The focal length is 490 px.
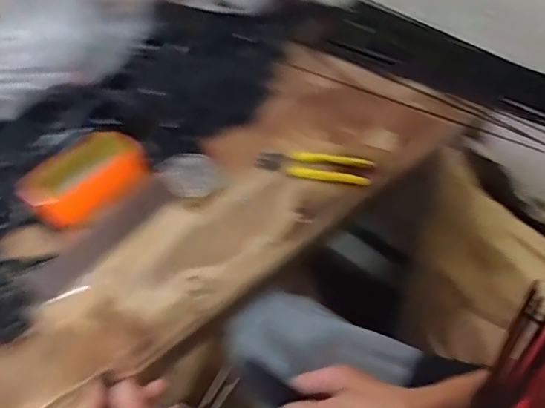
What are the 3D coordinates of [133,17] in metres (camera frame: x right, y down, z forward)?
(-0.247, -0.331, 0.873)

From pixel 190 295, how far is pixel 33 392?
0.619 feet

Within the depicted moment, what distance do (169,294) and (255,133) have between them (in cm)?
30.2

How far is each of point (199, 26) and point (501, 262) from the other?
2.138 ft

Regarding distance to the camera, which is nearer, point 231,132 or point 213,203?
point 213,203

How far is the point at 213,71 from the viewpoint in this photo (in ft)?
2.735

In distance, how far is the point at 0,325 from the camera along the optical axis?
55.3 cm

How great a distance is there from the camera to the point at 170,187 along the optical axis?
671 mm

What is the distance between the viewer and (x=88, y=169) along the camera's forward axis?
705mm

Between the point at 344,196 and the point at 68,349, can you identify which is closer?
the point at 68,349

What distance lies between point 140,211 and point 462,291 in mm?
505

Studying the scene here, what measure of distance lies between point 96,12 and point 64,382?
23.34 inches

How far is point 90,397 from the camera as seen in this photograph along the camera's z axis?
395mm

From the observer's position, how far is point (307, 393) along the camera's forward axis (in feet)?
1.553

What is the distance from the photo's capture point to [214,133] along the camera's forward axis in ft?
2.563

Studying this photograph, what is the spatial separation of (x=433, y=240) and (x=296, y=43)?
1.454ft

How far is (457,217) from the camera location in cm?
76.3

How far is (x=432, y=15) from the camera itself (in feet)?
2.822

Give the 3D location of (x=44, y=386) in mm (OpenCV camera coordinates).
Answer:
(-237, 189, 511)

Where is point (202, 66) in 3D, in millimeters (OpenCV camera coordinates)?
(-118, -232, 831)

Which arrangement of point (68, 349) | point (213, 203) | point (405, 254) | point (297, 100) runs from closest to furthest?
point (68, 349), point (213, 203), point (297, 100), point (405, 254)

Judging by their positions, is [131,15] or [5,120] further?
[131,15]

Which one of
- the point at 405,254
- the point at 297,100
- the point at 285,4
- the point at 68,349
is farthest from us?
the point at 405,254
